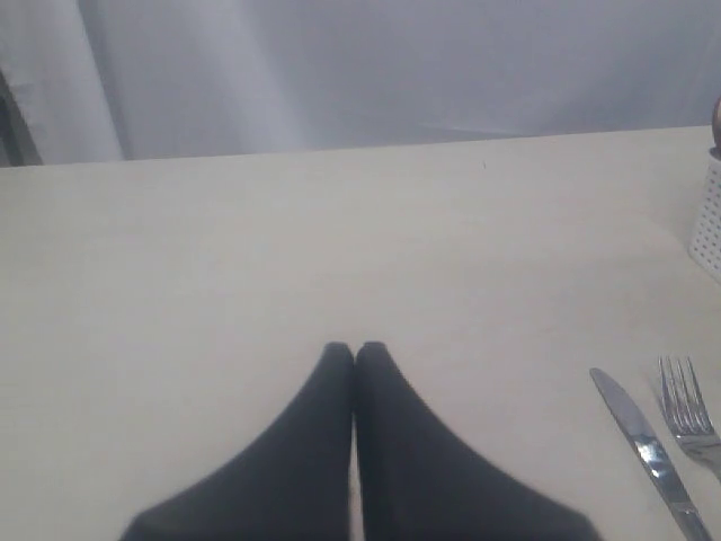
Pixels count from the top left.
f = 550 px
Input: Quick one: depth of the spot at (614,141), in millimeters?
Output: About 670 mm
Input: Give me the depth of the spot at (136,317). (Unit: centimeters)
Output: About 41 cm
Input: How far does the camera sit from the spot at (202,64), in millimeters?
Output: About 719 mm
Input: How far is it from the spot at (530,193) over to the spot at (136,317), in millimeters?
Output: About 385 mm
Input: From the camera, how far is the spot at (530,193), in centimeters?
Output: About 56 cm
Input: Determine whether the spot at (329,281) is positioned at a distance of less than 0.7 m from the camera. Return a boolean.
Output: True
